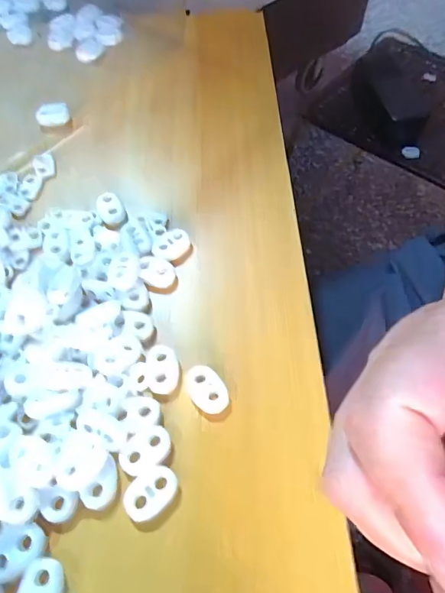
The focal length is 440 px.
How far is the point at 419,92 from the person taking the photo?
24.81 inches

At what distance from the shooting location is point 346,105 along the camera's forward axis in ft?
1.991

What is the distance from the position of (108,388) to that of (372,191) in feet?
3.061

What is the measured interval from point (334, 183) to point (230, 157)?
82.8 cm

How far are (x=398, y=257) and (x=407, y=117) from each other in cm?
38.5

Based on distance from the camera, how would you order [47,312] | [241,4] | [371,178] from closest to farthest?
1. [47,312]
2. [241,4]
3. [371,178]

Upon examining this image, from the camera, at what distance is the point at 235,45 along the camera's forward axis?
334mm

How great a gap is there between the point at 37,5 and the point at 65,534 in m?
0.418

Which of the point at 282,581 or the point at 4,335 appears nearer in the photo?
the point at 282,581

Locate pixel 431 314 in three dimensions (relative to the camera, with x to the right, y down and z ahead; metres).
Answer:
(0.060, 0.005, 0.126)

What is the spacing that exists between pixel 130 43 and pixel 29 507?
333 millimetres

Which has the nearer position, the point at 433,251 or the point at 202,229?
the point at 202,229

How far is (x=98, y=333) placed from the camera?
20.4 centimetres

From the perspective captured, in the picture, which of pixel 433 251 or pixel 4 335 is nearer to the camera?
pixel 4 335

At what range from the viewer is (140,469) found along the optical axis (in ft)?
0.585

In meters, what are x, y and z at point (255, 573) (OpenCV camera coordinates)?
(0.012, 0.102, 0.161)

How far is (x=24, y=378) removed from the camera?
193mm

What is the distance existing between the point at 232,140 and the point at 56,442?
21.0cm

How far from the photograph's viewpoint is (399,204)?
3.129 ft

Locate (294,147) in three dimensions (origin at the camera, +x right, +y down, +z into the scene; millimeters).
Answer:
(178, -366, 1079)

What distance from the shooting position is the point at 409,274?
0.942 feet

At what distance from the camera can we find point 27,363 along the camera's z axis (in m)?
0.199

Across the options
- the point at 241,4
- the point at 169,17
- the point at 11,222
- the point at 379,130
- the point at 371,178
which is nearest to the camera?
the point at 11,222
